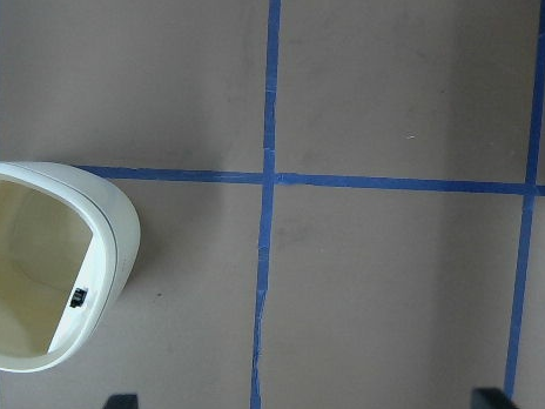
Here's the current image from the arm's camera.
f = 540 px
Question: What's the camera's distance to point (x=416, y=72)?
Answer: Looks like 47.4 cm.

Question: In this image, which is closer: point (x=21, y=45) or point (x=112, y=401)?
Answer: It looks like point (x=112, y=401) is nearer.

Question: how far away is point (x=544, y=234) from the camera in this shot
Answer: Estimated at 49.7 cm.

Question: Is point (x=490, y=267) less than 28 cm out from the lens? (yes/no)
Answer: no

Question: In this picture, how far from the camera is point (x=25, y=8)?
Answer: Somewhere near 45.2 cm.

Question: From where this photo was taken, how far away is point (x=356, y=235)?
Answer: 49.1 cm, roughly.

